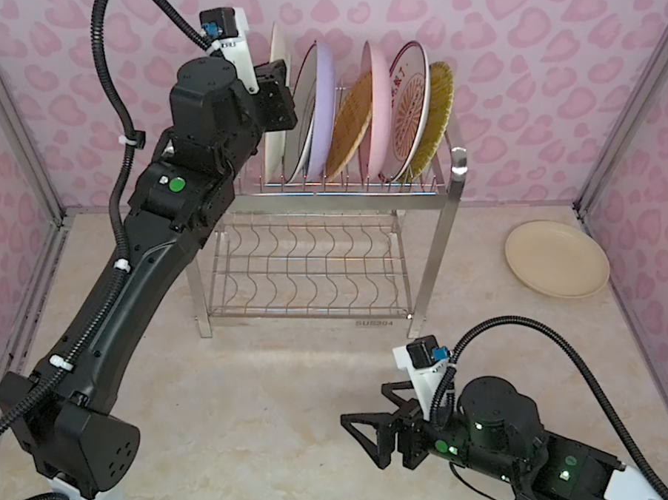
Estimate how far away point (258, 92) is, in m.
0.619
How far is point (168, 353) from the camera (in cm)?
100.5
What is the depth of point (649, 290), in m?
1.061
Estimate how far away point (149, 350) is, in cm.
100.7
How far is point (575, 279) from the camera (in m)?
1.084
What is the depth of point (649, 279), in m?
1.072
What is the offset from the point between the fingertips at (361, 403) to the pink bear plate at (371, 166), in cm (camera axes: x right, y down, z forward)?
1.4, -31.7, 0.9
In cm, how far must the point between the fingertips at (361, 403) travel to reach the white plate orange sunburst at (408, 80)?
47.2
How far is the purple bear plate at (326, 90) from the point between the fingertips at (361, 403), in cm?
40.9
